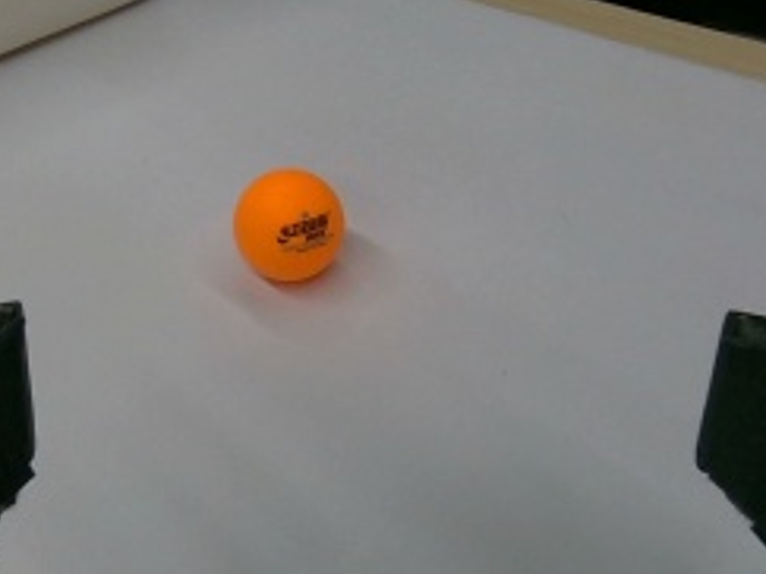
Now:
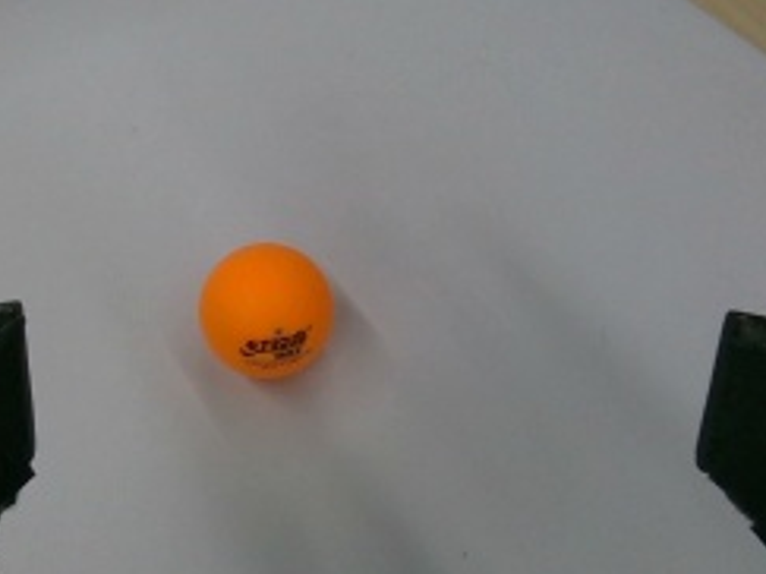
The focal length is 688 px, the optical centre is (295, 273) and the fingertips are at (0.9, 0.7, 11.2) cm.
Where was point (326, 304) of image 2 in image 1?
[340, 219]
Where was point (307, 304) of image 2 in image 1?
[327, 204]
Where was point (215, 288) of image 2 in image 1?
[249, 199]
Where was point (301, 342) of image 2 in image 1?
[325, 224]
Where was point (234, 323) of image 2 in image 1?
[267, 219]
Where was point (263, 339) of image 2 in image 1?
[293, 222]
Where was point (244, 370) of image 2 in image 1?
[271, 275]
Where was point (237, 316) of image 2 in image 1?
[269, 213]
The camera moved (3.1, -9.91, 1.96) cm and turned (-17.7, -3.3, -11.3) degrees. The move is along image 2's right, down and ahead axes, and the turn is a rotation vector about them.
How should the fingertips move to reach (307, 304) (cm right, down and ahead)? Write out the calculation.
In image 1: (327, 204)
Lens distortion: small
Corrected for the turn = (327, 204) rotated by (17.7, 3.3, 11.3) degrees = (408, -12)
Disparity in y = -12 - 304 = -316 px
Pixels from centre = -12 - 273 = -285 px
Depth = (focal length * move down - pixels from centre * move ahead) / disparity = (688 * (-9.91) - (-285) * 1.96) / (-316) = (-6818.08 - (-558.6)) / (-316) = -6259.48 / (-316) = 19.8 cm
Right of the camera = (x - centre x) * depth / focal length = (307 - 295) * 19.8 / 688 = 0.3 cm
Down from the camera = (y - centre y) * depth / focal length = (304 - 273) * 19.8 / 688 = 0.9 cm
From the fingertips = (right, down, depth) - fingertips = (0.3, 0.9, 19.8) - (0.9, 0.7, 11.2) = (-0.6, 0.2, 8.6) cm
Between the fingers? no
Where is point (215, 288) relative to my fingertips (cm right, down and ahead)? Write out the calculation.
In image 1: (249, 199)
Lens distortion: small
Corrected for the turn = (249, 199) rotated by (17.7, 3.3, 11.3) degrees = (325, -34)
Disparity in y = -34 - 288 = -322 px
Pixels from centre = -34 - 273 = -307 px
Depth = (focal length * move down - pixels from centre * move ahead) / disparity = (688 * (-9.91) - (-307) * 1.96) / (-322) = (-6818.08 - (-601.72)) / (-322) = -6216.36 / (-322) = 19.3 cm
Right of the camera = (x - centre x) * depth / focal length = (215 - 295) * 19.3 / 688 = -2.2 cm
Down from the camera = (y - centre y) * depth / focal length = (288 - 273) * 19.3 / 688 = 0.4 cm
From the fingertips = (right, down, depth) - fingertips = (-2.2, 0.4, 19.3) - (0.9, 0.7, 11.2) = (-3.1, -0.3, 8.1) cm
Between the fingers? no
